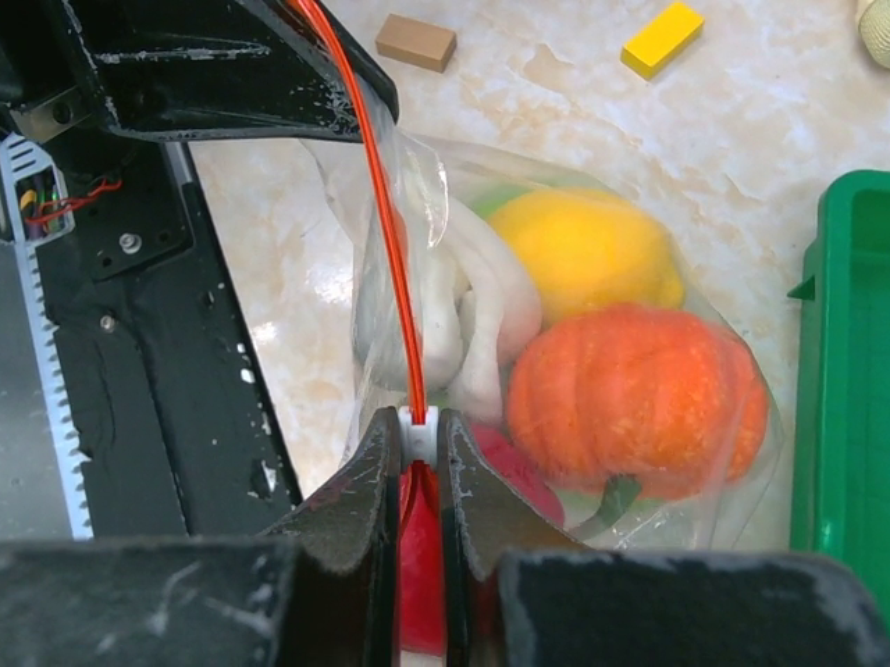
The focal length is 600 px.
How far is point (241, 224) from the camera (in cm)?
39.2
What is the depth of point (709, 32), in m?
0.39
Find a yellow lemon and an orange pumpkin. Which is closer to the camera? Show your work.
Yellow lemon: pixel (590, 246), depth ≈ 21.1 cm
Orange pumpkin: pixel (634, 396), depth ≈ 17.3 cm
Compare the depths: 17.3 < 21.1
Closer to the camera: orange pumpkin
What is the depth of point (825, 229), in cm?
28.4
